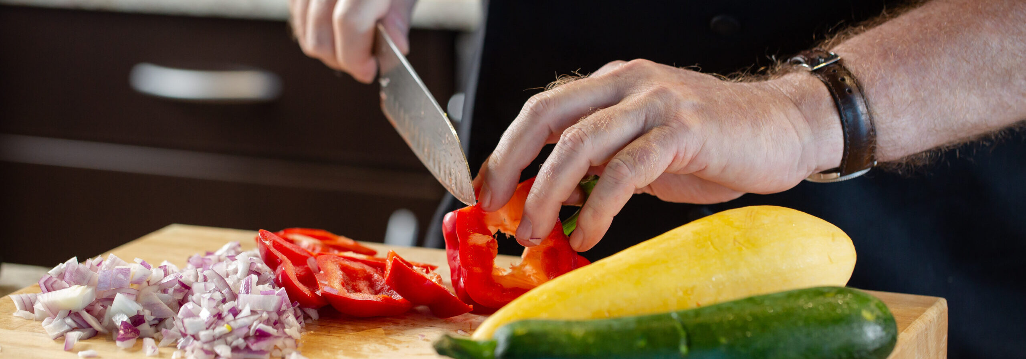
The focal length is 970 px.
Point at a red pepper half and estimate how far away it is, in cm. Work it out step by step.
Pixel: (485, 249)
Endpoints: (446, 253), (587, 259)
Span in the image = sqrt((587 - 446)**2 + (259 - 253)**2) = 141 px
True span ~ 7.4 cm
Distance = focal length * true span / span in the image = 970 * 7.4 / 141 = 50.9 cm
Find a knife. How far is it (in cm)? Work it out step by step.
Pixel: (422, 120)
Endpoints: (378, 24), (471, 204)
Span in the image = sqrt((471 - 378)**2 + (204 - 24)**2) = 203 px
True span ~ 11.7 cm
Distance = focal length * true span / span in the image = 970 * 11.7 / 203 = 55.9 cm
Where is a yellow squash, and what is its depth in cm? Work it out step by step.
Pixel: (695, 268)
Endpoints: (473, 335), (845, 237)
Span in the image = sqrt((845 - 473)**2 + (335 - 237)**2) = 385 px
True span ~ 16.3 cm
Distance = focal length * true span / span in the image = 970 * 16.3 / 385 = 41.1 cm
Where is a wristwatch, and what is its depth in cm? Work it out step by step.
Pixel: (847, 112)
Endpoints: (825, 50), (860, 174)
Span in the image = sqrt((860 - 825)**2 + (174 - 50)**2) = 129 px
True span ~ 6.5 cm
Distance = focal length * true span / span in the image = 970 * 6.5 / 129 = 48.9 cm
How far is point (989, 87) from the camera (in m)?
0.490
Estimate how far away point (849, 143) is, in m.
0.486
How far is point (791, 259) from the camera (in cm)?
42.0
